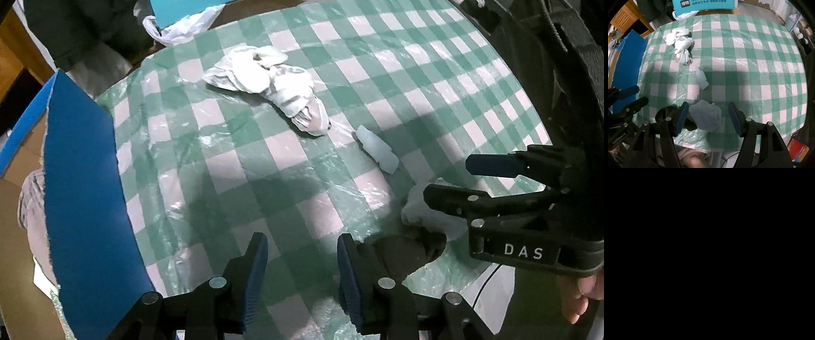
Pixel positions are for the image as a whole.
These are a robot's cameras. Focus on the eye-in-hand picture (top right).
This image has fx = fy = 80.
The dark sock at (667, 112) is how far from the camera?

Looks like 14.2 cm.

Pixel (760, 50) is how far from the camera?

Looks like 17.7 cm.

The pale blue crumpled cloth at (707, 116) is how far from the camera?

Looks like 12.6 cm.

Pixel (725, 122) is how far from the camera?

Looks like 15.0 cm.

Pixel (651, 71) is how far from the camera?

Looks like 19.9 cm.

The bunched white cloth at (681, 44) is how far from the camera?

Looks like 16.5 cm.

